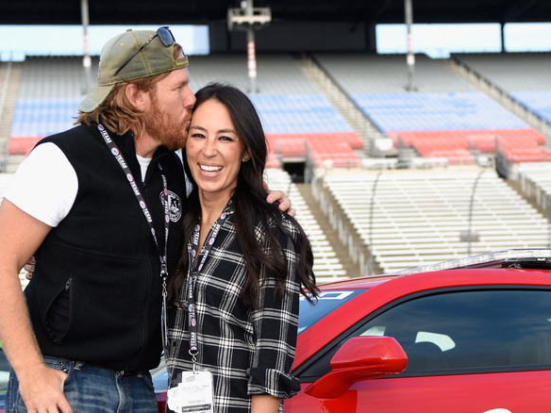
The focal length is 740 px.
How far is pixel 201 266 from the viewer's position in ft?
7.73

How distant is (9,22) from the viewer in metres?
38.3

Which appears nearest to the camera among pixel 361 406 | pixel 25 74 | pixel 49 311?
pixel 49 311

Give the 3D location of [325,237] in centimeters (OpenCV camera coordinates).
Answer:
(138, 84, 2039)

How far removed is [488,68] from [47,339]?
40.1m

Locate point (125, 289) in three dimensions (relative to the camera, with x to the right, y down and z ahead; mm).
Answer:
(-459, 253, 2272)

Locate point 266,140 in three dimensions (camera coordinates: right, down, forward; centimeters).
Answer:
(-3, -23, 256)

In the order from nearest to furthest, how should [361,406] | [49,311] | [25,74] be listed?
[49,311], [361,406], [25,74]

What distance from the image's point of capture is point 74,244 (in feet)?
7.29

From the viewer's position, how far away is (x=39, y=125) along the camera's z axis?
98.4 ft

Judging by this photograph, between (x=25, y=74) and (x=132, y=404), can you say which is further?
(x=25, y=74)

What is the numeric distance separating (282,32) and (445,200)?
2176 cm

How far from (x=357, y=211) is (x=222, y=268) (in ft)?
63.9

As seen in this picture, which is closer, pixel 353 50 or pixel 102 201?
pixel 102 201

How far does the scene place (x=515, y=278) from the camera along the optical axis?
312 centimetres

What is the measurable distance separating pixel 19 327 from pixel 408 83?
119ft

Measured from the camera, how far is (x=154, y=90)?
7.94ft

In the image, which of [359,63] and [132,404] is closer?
[132,404]

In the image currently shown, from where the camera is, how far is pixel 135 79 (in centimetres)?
238

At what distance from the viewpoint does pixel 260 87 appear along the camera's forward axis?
118ft

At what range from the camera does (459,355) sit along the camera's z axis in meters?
2.91

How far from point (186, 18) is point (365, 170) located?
1853cm

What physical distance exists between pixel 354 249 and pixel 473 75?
22.7 metres
